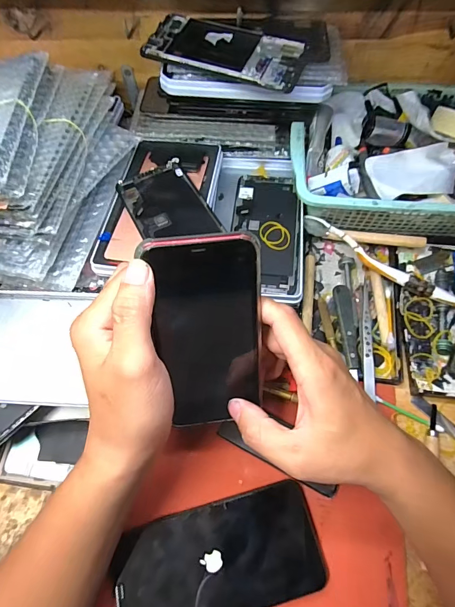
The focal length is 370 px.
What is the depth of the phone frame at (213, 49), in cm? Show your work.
Endpoints: (152, 34), (302, 70)
Physical size ≈ 15.3 cm
Size in the image = sqrt((302 - 152)^2 + (70 - 34)^2) = 154 px
Distance from the camera = focal length * physical size / size in the image = 370 * 15.3 / 154 = 36.8 cm
